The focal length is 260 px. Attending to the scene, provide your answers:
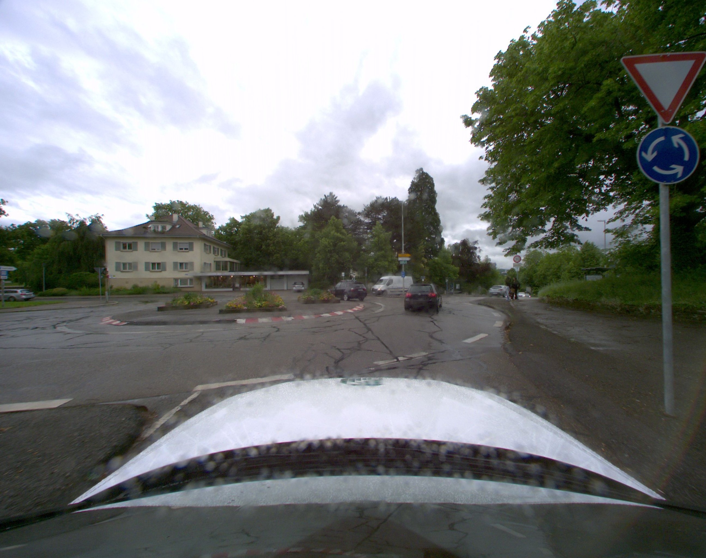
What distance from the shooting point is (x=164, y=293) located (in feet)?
129

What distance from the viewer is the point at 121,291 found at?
38.9m

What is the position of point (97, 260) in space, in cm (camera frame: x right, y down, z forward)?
(-4122, -269, 4181)

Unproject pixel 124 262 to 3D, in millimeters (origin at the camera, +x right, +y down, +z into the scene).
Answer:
(-36390, -2345, 41248)

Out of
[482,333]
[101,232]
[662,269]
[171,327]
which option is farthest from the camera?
[101,232]

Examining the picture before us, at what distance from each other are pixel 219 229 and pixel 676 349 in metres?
68.4

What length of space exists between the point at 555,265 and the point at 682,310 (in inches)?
3267

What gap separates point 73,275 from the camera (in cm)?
3929

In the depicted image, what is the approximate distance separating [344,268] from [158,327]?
28193 mm

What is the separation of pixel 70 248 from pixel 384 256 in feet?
156

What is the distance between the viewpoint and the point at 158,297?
35.4m

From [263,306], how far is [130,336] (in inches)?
213

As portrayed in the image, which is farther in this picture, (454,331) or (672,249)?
(672,249)

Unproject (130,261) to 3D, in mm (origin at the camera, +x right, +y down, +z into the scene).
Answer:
(-35582, -2486, 41291)

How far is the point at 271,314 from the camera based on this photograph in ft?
38.4

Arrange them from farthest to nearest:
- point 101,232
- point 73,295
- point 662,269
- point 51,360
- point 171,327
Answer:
point 101,232
point 73,295
point 662,269
point 171,327
point 51,360

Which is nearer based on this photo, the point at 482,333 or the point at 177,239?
the point at 482,333

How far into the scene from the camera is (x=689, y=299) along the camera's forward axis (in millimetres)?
8033

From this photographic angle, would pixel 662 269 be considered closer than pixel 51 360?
No

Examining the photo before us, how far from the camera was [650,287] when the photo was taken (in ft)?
32.5

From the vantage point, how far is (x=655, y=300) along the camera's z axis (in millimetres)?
8850

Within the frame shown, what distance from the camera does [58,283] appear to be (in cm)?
3906

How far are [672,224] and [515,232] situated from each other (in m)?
5.74
